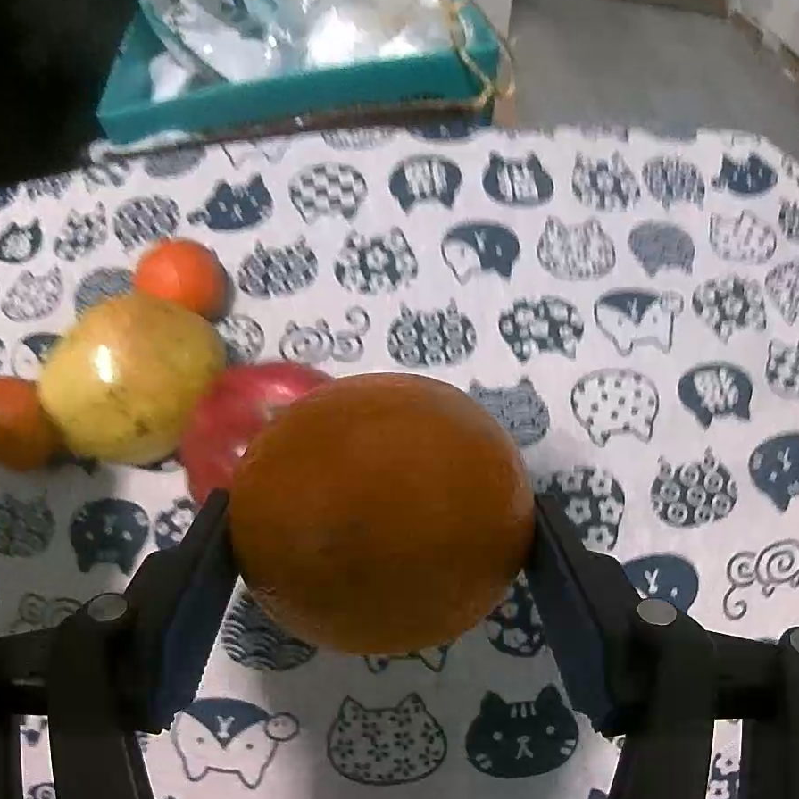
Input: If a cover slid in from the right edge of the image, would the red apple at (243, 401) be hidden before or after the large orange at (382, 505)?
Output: After.
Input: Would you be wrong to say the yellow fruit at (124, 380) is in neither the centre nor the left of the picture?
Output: Yes.
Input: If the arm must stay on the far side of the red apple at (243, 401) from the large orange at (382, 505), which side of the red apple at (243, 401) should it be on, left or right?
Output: Left.
